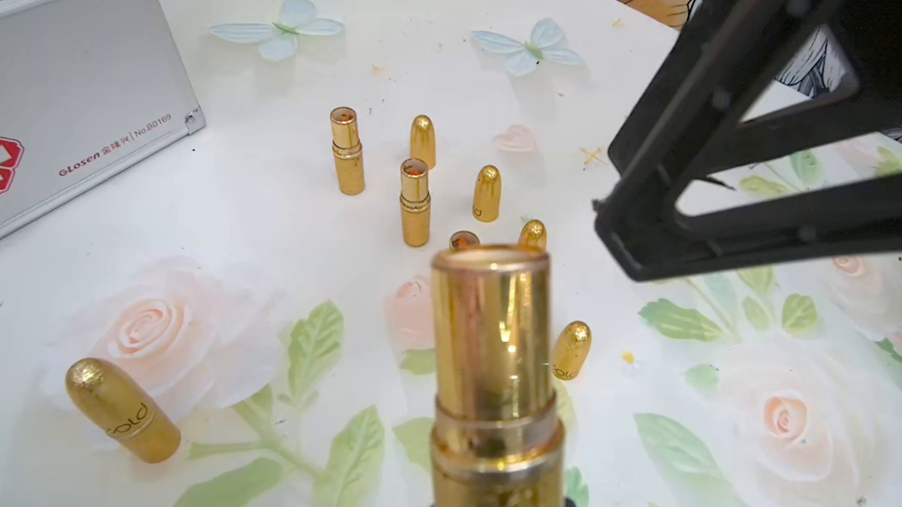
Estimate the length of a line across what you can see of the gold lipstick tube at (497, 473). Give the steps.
True size ≈ 1.8 cm
Opposite edges: (433, 474), (562, 473)
Size in pixels = √((562 - 433)² + (474 - 473)²) = 129 px
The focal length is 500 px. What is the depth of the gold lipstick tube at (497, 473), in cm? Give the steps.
Distance from the camera = focal length · true size / size in pixels = 500 · 1.8 / 129 = 7.0 cm
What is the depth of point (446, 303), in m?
0.064
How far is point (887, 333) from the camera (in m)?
0.346
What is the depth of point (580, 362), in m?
0.282
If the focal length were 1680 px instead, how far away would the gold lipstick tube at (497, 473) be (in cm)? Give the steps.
Distance from the camera = focal length · true size / size in pixels = 1680 · 1.8 / 129 = 23.4 cm
